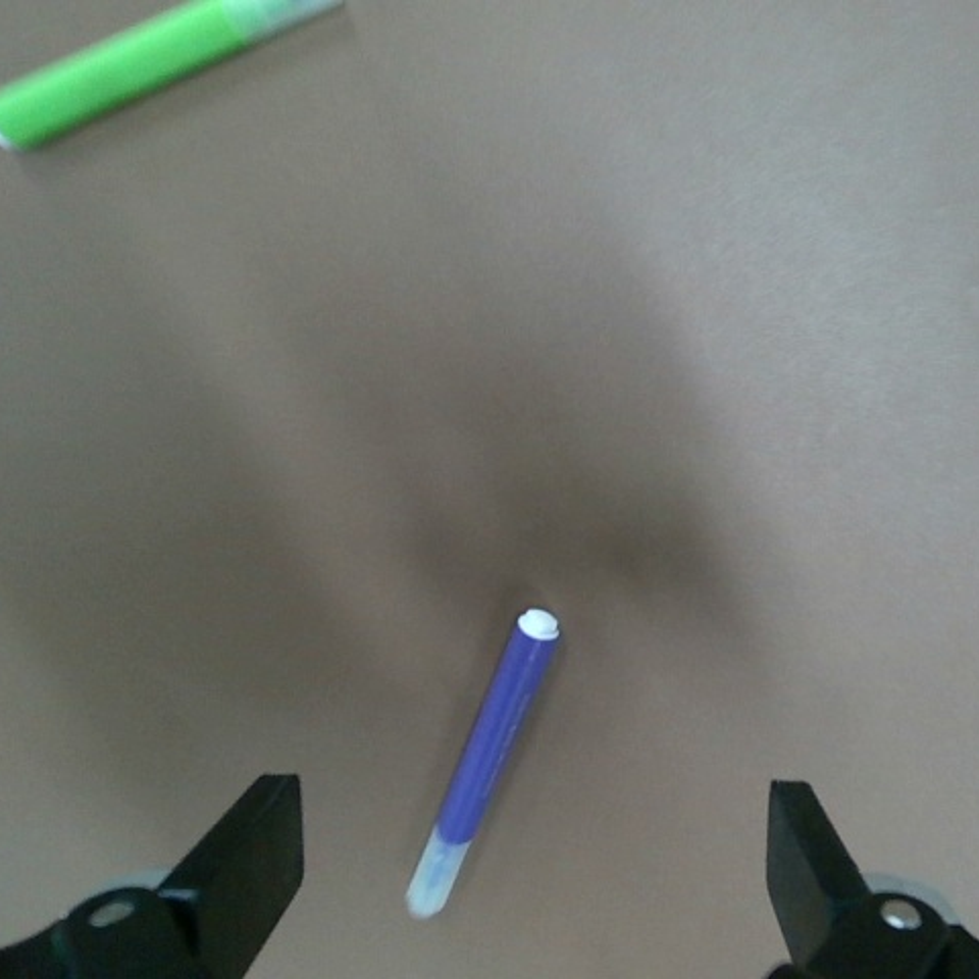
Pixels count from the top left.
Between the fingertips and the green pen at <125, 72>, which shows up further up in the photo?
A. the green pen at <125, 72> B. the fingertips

A

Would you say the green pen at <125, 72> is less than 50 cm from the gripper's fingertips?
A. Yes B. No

A

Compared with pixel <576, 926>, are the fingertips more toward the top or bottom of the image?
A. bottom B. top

B

